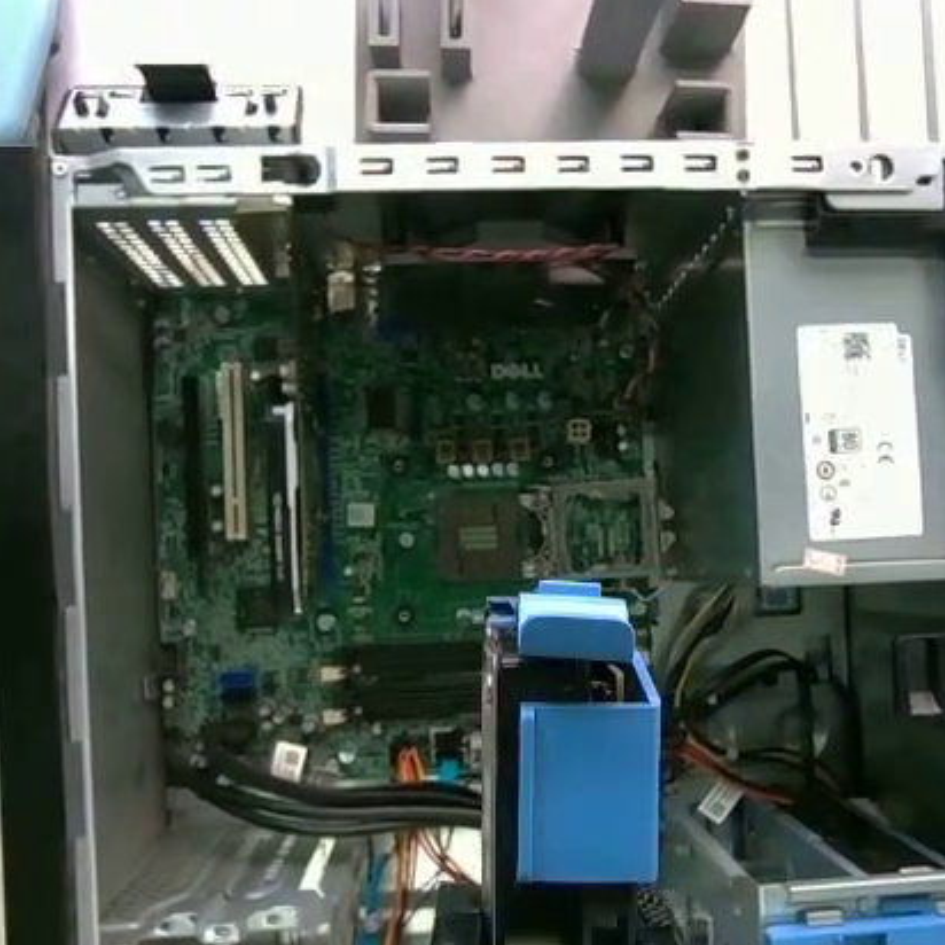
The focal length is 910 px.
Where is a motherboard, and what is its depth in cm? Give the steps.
Location: (404, 448)
Edge pixels: (158, 524), (663, 516)
Size in the image = √((663 − 158)² + (524 − 516)²) = 505 px
True size ≈ 24.6 cm
Distance from the camera = focal length × true size / size in the image = 910 × 24.6 / 505 = 44.3 cm
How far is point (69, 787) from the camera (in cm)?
29.4
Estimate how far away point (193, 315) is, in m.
0.447
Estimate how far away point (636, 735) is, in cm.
12.9
